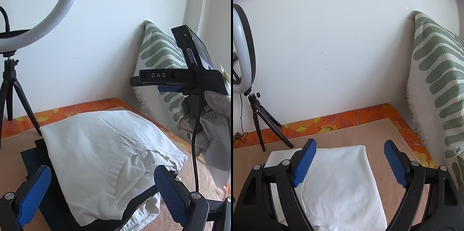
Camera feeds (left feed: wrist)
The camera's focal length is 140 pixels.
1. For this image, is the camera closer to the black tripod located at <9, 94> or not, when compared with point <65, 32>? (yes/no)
Yes
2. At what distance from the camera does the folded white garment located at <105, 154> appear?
Roughly 20.2 centimeters
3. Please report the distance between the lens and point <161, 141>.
Roughly 27.6 centimeters
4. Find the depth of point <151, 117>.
Roughly 61.3 centimeters
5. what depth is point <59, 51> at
Roughly 37.5 centimeters
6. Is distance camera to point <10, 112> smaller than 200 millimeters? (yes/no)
No
